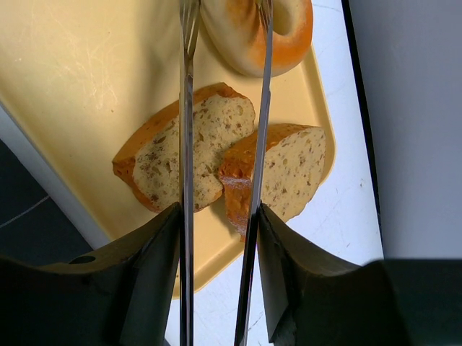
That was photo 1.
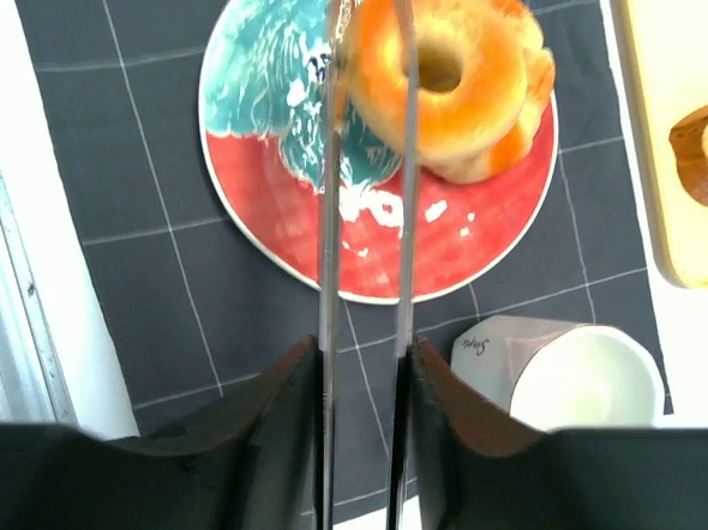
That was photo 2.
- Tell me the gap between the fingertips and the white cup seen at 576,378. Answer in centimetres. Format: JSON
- {"estimate_cm": 13.3}
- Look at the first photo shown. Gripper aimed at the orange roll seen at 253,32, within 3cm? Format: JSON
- {"estimate": false}
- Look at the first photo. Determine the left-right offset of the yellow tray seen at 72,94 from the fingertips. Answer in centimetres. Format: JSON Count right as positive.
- {"right_cm": -8.7}
